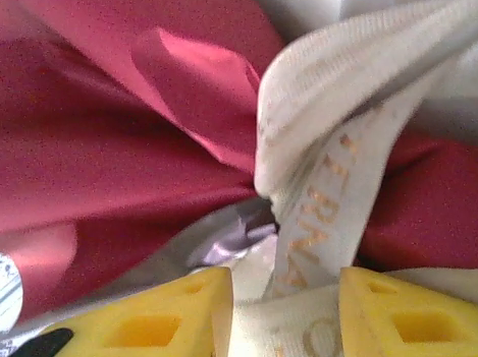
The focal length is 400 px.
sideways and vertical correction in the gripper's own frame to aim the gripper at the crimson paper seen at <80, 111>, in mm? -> It's 68 millimeters left and 22 millimeters up.
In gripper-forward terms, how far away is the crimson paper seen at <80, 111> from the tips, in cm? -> 5.3 centimeters in the pointing direction.
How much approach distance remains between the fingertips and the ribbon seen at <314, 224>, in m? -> About 0.011 meters along the axis.
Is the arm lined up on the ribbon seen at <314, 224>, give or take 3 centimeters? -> yep
